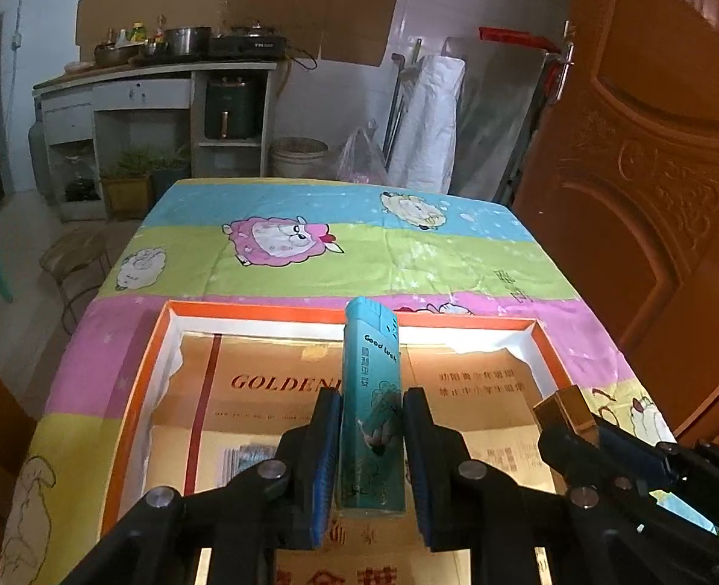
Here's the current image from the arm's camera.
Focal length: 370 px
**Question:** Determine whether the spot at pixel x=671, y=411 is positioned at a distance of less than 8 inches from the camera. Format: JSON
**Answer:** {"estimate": false}

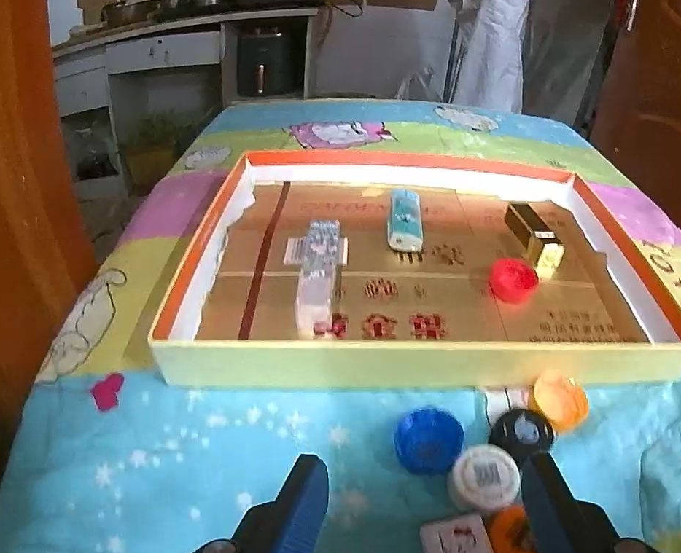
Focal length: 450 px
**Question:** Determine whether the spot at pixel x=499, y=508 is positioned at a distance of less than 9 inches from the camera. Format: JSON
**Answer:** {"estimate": true}

